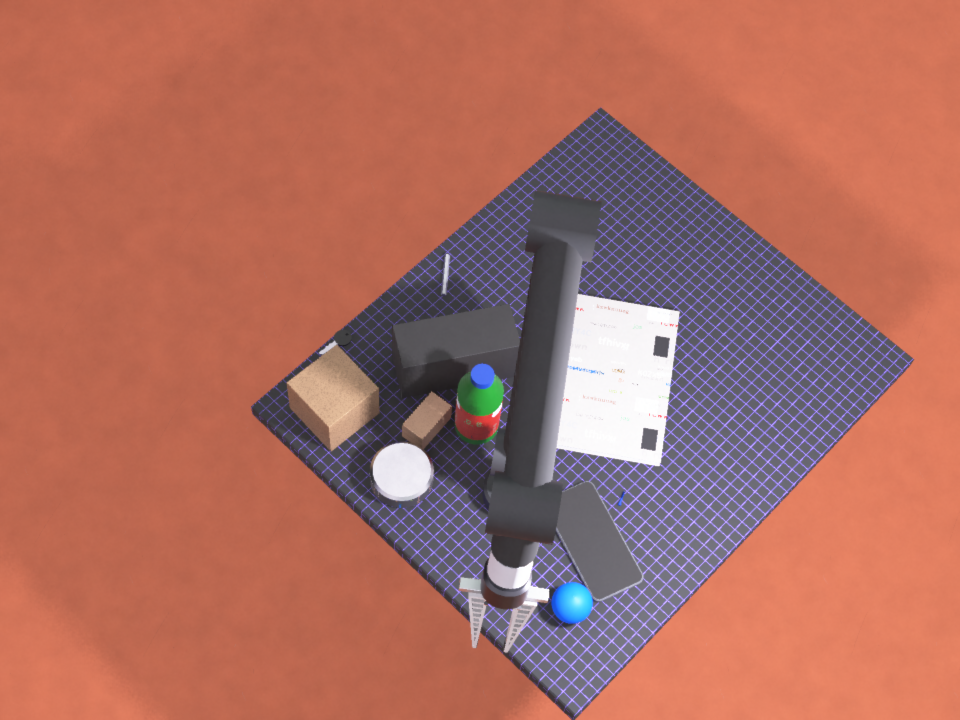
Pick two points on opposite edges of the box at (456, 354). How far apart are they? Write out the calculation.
Real size ≈ 8.7 cm
Edge pixels: (449, 315), (461, 377)
Size in the image = √((461 - 449)² + (377 - 315)²) = 63 px
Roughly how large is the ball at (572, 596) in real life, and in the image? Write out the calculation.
Real size ≈ 5.2 cm
Edge pixels: (572, 582), (572, 623)
Size in the image = 623 - 582 = 41 px
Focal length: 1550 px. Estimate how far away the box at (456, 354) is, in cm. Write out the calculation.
Distance from the camera = focal length · real size / size in the image = 1550 · 8.7 / 63 = 214.0 cm
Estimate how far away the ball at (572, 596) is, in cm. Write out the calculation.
Distance from the camera = focal length · real size / size in the image = 1550 · 5.2 / 41 = 196.6 cm
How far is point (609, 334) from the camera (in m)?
2.189
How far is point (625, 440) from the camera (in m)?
2.118
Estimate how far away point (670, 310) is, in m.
2.211
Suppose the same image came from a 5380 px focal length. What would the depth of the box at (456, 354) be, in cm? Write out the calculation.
Distance from the camera = focal length · real size / size in the image = 5380 · 8.7 / 63 = 743.0 cm
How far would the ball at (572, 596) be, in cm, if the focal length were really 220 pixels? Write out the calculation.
Distance from the camera = focal length · real size / size in the image = 220 · 5.2 / 41 = 27.9 cm
